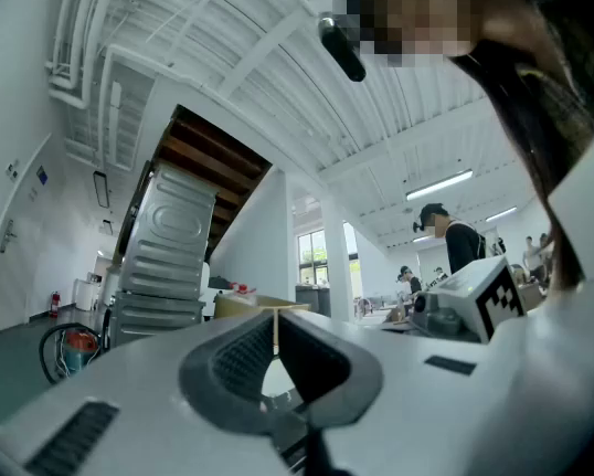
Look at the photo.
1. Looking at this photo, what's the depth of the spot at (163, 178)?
The depth is 0.83 m.
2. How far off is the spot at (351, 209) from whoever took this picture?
About 3.56 m from the camera.
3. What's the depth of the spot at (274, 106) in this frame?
Around 1.38 m.
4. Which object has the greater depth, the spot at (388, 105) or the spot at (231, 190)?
The spot at (231, 190) is deeper.
